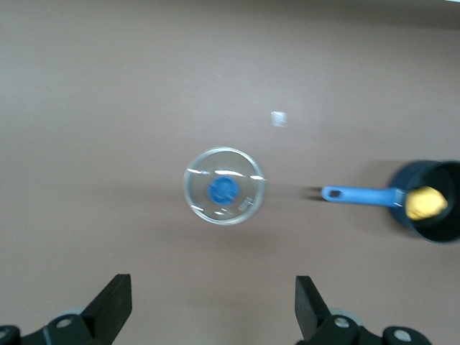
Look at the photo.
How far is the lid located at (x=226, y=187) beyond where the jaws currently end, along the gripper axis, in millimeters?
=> About 394 millimeters along the axis.
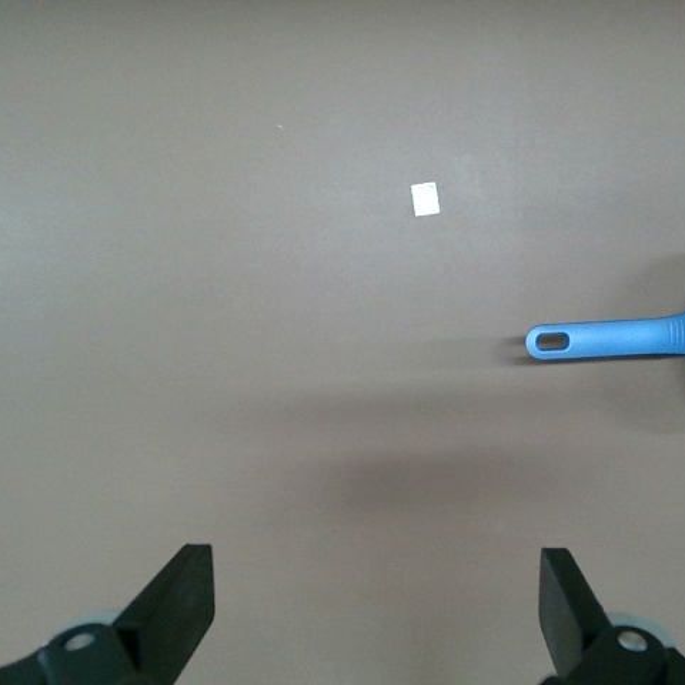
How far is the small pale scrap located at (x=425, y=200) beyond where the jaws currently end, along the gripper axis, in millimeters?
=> About 400 millimeters along the axis.
